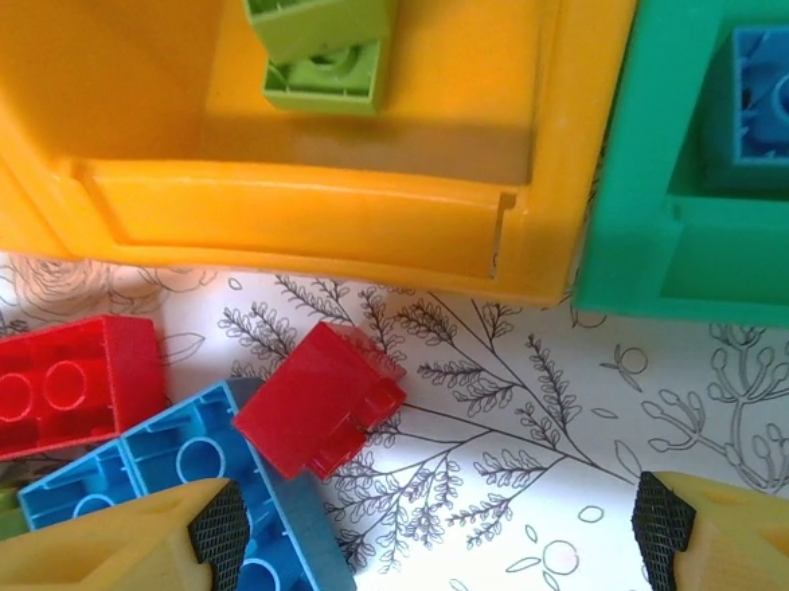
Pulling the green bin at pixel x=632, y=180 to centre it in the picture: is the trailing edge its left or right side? right
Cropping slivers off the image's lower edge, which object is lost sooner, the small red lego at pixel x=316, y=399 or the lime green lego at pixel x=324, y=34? the small red lego
